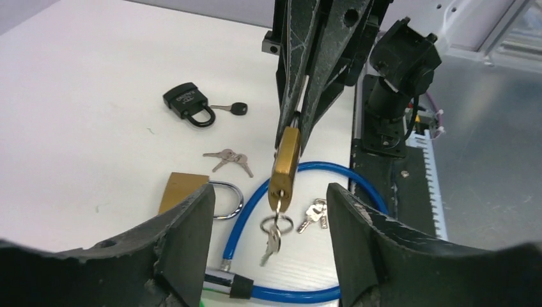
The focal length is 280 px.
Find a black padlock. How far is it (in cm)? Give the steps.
Location: (185, 99)
Opposite edges: (179, 116), (204, 95)
Apparent size = sqrt((204 - 179)**2 + (116 - 95)**2) = 33 px
Actual size ~ 5.3 cm
Depth = focal length * actual size / apparent size = 280 * 5.3 / 33 = 45.0 cm
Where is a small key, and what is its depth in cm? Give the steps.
Location: (238, 109)
Opposite edges: (218, 109), (247, 109)
Apparent size = 247 - 218 = 29 px
Actual size ~ 5.0 cm
Depth = focal length * actual size / apparent size = 280 * 5.0 / 29 = 48.3 cm
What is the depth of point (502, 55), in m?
0.65
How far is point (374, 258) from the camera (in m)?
0.08
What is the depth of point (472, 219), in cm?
37.4
